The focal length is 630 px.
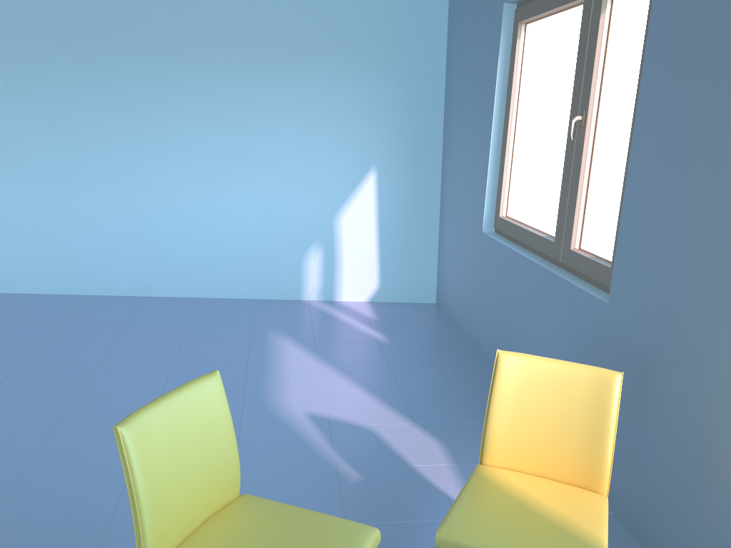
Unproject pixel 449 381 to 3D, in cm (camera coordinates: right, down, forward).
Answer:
(44, 57, 336)

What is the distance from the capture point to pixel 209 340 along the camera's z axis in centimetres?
377

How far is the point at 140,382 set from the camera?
3.15m

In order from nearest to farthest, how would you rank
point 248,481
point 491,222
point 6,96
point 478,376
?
point 248,481, point 478,376, point 491,222, point 6,96

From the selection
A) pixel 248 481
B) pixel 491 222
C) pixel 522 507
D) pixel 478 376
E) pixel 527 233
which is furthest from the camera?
pixel 491 222

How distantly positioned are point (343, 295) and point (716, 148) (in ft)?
10.5

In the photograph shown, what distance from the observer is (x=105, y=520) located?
2090mm

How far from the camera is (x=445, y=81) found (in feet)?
15.1

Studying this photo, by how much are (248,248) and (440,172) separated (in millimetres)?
1516

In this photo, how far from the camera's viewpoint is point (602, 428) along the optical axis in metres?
1.70

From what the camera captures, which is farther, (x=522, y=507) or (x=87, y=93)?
(x=87, y=93)

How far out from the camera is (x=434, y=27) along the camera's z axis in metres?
4.56

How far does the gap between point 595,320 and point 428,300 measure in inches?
94.3

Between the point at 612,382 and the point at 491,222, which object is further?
the point at 491,222

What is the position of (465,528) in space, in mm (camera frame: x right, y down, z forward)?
(240, 614, 1528)

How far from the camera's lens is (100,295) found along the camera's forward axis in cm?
455

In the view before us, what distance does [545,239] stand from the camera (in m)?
3.00

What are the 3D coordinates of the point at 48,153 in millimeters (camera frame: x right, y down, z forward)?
(-2151, -817, 4302)

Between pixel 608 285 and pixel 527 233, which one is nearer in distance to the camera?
pixel 608 285

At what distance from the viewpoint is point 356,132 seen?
4.56 meters

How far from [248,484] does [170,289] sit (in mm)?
2558

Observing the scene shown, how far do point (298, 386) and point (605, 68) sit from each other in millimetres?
2023

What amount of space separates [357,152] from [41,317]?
2.38m
